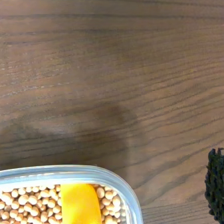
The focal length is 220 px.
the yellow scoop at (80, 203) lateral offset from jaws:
1.0cm to the left
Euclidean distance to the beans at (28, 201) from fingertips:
10.8cm
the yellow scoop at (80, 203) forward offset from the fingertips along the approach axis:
4.7cm
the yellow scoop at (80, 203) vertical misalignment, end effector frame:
6.8cm down
